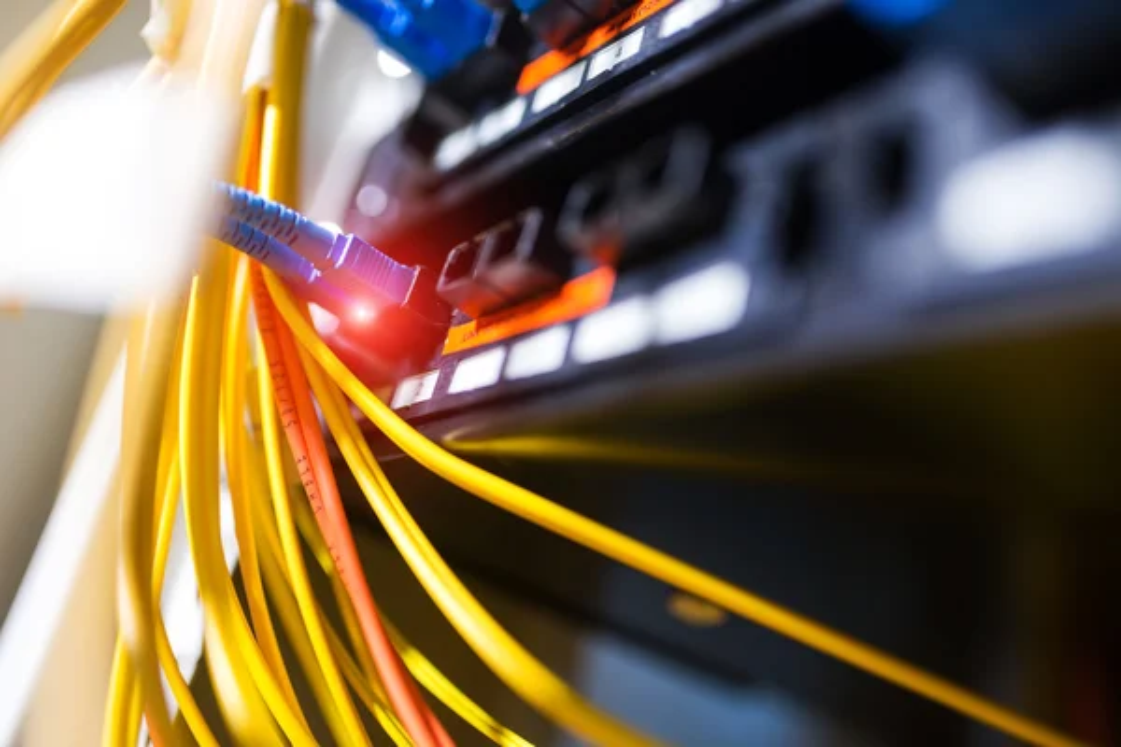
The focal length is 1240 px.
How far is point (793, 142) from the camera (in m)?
0.131
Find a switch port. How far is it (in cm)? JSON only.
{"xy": [649, 200], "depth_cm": 13.2}
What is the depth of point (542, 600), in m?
0.197
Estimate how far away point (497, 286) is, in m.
0.150
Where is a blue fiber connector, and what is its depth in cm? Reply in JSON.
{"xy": [316, 254], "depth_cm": 16.5}
